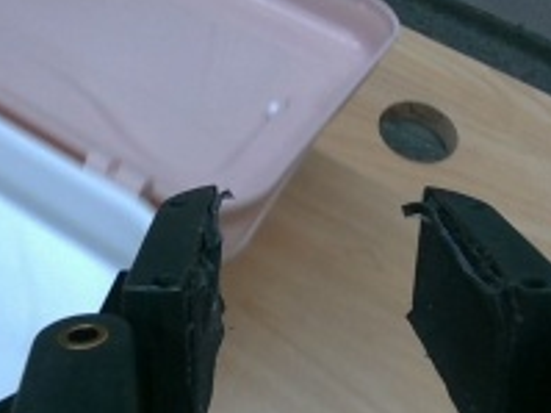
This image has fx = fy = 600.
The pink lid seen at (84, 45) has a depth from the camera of 0.249 m.
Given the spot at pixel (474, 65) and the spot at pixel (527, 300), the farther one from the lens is the spot at pixel (474, 65).
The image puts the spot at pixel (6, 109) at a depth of 0.208 m.
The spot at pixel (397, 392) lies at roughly 0.277 m from the camera.
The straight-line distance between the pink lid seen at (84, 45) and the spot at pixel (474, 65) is 0.269 m.
